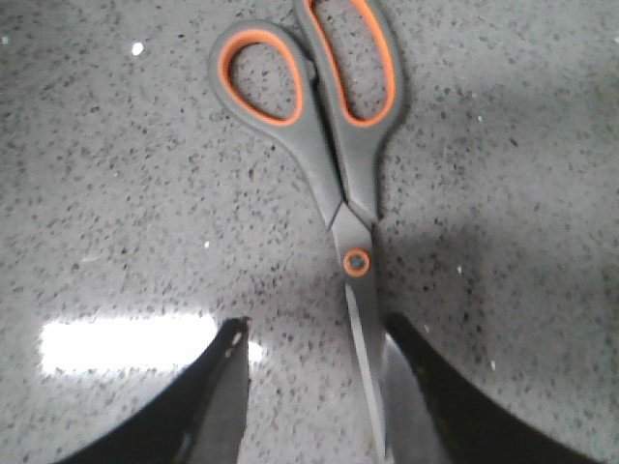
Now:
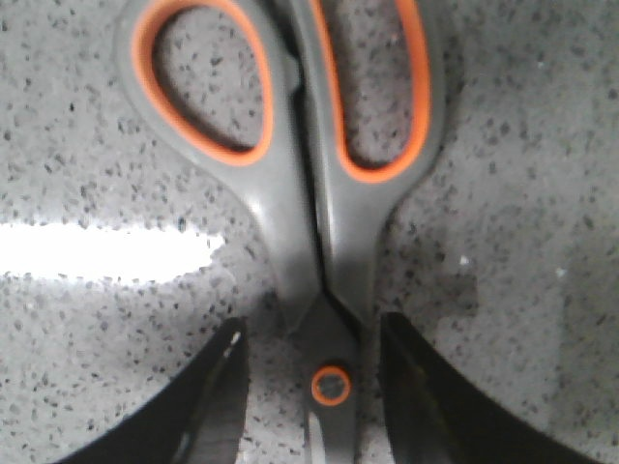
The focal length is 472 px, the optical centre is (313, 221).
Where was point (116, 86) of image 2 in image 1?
[207, 94]
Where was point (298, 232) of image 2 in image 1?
[324, 163]
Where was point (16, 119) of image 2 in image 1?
[150, 120]
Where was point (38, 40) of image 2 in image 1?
[161, 74]
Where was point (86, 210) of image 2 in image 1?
[192, 171]
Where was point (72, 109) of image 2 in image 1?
[182, 111]
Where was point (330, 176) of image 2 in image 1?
[339, 126]
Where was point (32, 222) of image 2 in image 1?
[161, 182]
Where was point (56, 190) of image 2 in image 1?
[174, 161]
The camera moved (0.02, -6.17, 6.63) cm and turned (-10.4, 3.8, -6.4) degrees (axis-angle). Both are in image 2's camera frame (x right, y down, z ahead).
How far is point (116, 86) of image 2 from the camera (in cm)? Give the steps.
In image 1: (207, 94)
Lens distortion: small
Without the rotation = (207, 94) rotated by (10.4, -3.8, 6.4) degrees = (186, -21)
Shift in y = -21 - 86 = -107 px
Pixels from centre = -21 - 221 = -242 px
Depth = (focal length * move down - pixels from centre * move ahead) / shift = (472 * (-6.17) - (-242) * 6.63) / (-107) = (-2912.24 - (-1604.46)) / (-107) = -1307.78 / (-107) = 12.2 cm
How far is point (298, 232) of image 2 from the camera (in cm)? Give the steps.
In image 1: (324, 163)
Lens distortion: small
Without the rotation = (324, 163) rotated by (10.4, -3.8, 6.4) degrees = (304, 73)
Shift in y = 73 - 232 = -159 px
Pixels from centre = 73 - 221 = -148 px
Depth = (focal length * move down - pixels from centre * move ahead) / shift = (472 * (-6.17) - (-148) * 6.63) / (-159) = (-2912.24 - (-981.24)) / (-159) = -1931 / (-159) = 12.1 cm
